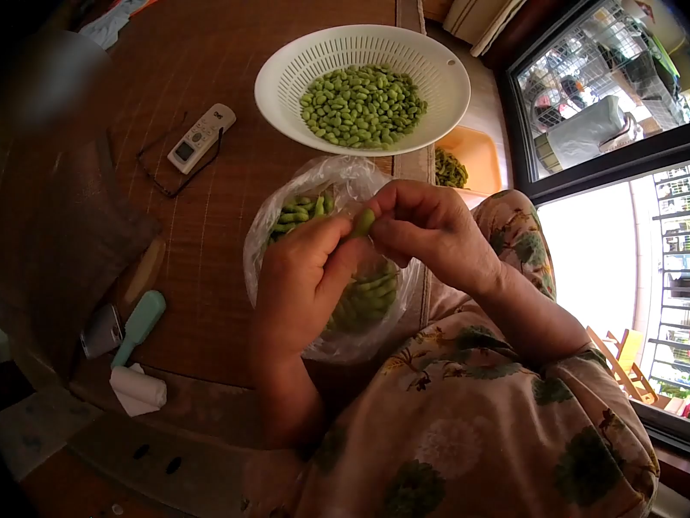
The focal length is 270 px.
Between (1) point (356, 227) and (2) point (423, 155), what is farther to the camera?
(2) point (423, 155)

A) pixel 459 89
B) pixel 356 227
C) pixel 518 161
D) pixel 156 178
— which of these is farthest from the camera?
pixel 518 161

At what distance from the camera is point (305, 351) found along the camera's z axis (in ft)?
1.038

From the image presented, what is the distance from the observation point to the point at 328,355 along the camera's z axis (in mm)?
311

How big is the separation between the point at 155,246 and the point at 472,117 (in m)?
1.257

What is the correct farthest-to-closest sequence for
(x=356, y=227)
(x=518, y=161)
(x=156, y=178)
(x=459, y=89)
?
(x=518, y=161)
(x=156, y=178)
(x=459, y=89)
(x=356, y=227)

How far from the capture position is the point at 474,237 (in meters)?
0.191

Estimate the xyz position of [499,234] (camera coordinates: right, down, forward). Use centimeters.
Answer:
(29.4, -5.1, 44.3)

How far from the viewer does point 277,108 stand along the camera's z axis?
289mm

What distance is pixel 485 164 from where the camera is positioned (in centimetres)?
75.2

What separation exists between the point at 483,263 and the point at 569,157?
1185 mm

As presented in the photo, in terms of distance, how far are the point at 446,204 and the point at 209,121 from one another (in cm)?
38.4

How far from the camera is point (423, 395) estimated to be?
0.241 metres

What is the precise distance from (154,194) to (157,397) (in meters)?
0.322

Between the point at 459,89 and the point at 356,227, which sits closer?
the point at 356,227

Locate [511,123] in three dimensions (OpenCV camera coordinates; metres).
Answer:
(0.721, -0.619, 0.890)

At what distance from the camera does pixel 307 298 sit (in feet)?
0.631

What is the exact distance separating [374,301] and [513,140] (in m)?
1.050

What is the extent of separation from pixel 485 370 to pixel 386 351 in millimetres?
166

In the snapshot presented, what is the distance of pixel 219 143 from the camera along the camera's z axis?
35.0 centimetres

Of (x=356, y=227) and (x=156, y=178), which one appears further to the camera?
(x=156, y=178)

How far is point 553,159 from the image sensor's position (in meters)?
0.944

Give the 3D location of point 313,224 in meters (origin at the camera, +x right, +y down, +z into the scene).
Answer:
(-0.025, -0.027, 0.206)
